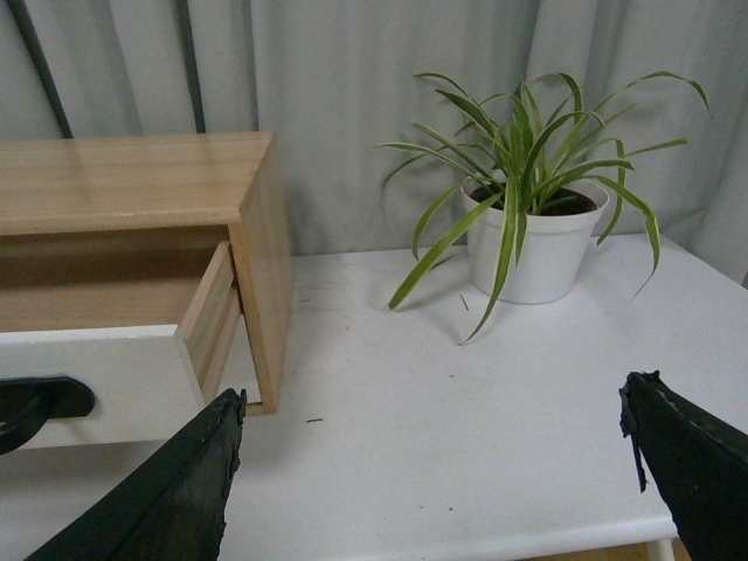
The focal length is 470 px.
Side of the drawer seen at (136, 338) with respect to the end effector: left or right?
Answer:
Left
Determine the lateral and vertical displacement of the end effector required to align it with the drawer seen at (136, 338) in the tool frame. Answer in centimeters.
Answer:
Left: 12.9 cm; down: 7.0 cm
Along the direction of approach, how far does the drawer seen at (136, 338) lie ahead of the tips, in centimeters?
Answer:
Approx. 11.3 cm
